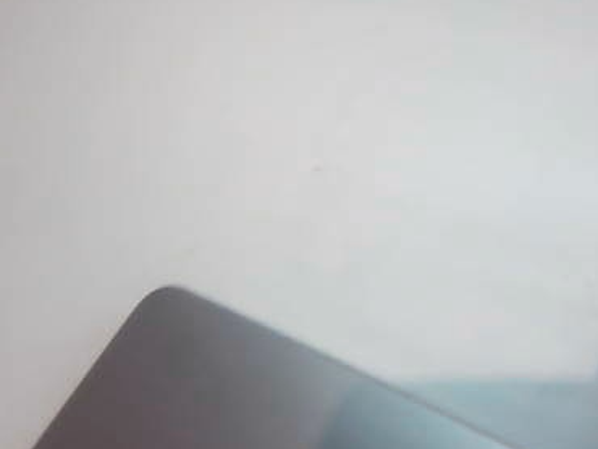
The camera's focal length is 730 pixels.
**Estimate depth: the spot at (75, 246).**
27.0 centimeters

**Find the distance between the spot at (254, 257) and the camera.**
24.2 centimeters

**Give me the range from the camera to the spot at (535, 131).**
23.0 centimeters

**Check which of the spot at (12, 393) and the spot at (387, 341) is farther from the camera.**
the spot at (12, 393)

**Report the depth value at the spot at (539, 184).**
22.0 centimeters

**Estimate the distance between the camera and the spot at (278, 314).**
22.7 centimeters

